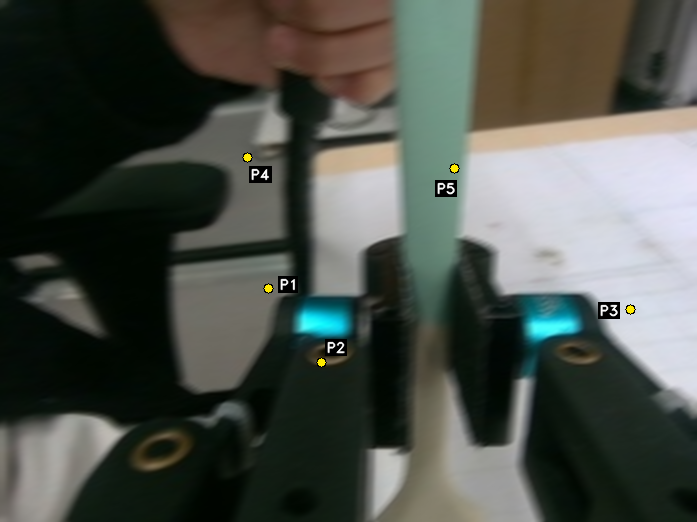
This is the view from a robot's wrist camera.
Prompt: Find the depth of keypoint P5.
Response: Roughly 85 millimeters from the viewpoint.

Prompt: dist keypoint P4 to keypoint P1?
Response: Close to 882 millimeters.

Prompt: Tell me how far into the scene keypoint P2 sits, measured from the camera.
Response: About 67 millimeters.

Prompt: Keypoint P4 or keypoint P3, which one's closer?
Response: Keypoint P3 is closer.

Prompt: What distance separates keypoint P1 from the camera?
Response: Estimated at 1296 millimeters.

